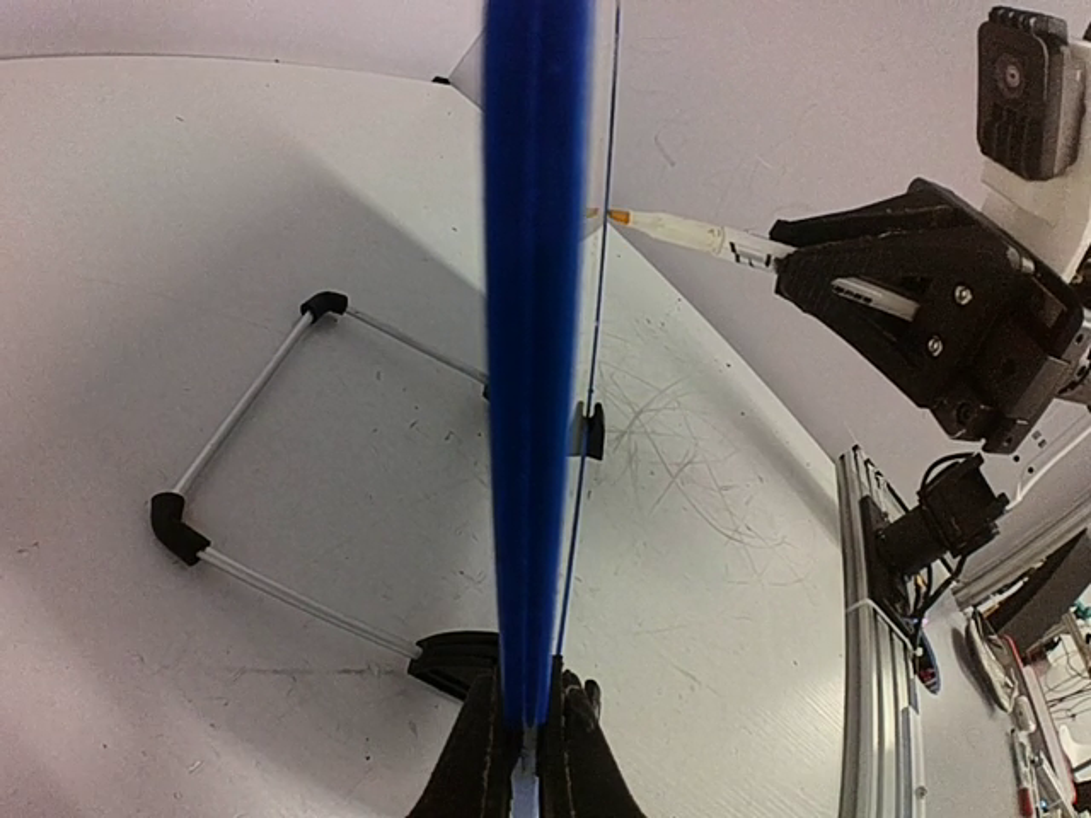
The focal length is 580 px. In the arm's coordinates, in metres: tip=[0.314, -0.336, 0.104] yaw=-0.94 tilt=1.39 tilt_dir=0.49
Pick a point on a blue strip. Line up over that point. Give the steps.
Blue strip: at (539, 341)
Spot straight below the gripper: (339, 779)
Gap right in the picture ≈ -0.044 m, after correcting for the viewing angle (in raw pixels, the point is right of the landing spot)
Gap up in the picture ≈ -0.008 m, after correcting for the viewing angle (in raw pixels, the point is above the landing spot)
Picture right, in the arm's axes = (cos(yaw), sin(yaw)) = (cos(-0.94), sin(-0.94)) = (0.590, -0.808)
Picture up, in the arm's axes = (-sin(yaw), cos(yaw)) = (0.808, 0.590)
Move = gap right × picture right + gap up × picture up = -0.044 × (0.590, -0.808) + (-0.008) × (0.808, 0.590) = (-0.032, 0.031) m
Goal = tip + move = (0.314, -0.336) + (-0.032, 0.031) = (0.282, -0.305) m
Length of the move = √((-0.032)² + 0.031²) = 0.045 m
Lined up already (within 0.02 m)? 0.045 ≥ 0.02, so no
